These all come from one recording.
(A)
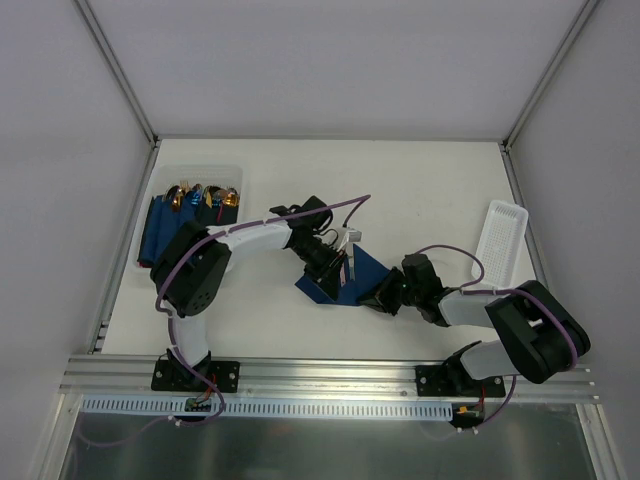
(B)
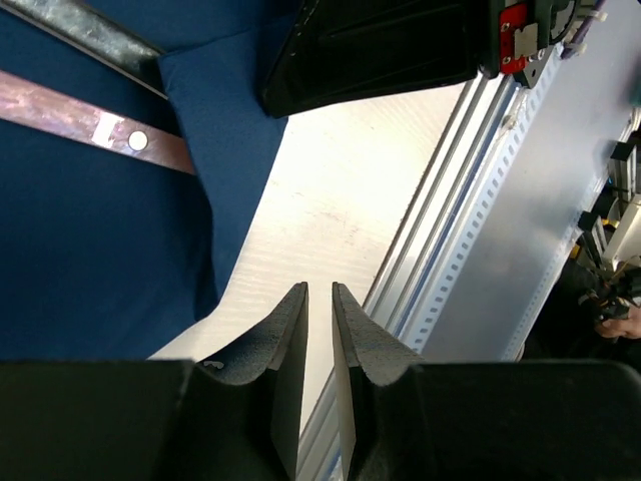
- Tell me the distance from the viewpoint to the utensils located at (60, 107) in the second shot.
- The depth is 11.5 cm.
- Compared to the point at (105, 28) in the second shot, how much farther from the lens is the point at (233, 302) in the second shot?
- About 8.4 cm.
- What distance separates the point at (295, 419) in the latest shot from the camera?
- Its depth is about 9.9 cm.
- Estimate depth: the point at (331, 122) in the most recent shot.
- Maybe 20.1 cm.
